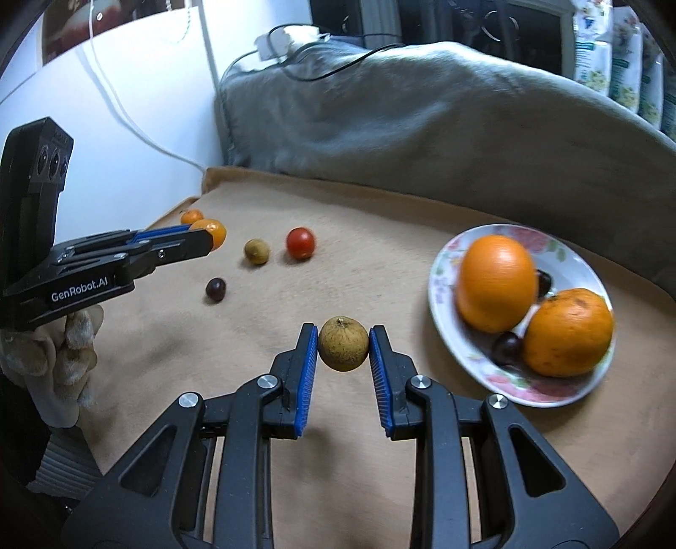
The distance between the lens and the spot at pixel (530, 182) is 19.9 cm.
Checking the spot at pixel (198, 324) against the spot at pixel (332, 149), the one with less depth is the spot at pixel (198, 324).
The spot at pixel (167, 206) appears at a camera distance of 38.3 cm.
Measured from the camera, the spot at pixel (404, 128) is 23.7 cm away.
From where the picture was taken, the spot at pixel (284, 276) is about 25.4 cm away.
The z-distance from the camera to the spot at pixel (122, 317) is 23.4 cm.
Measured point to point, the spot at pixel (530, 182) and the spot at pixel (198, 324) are 35.7 cm apart.
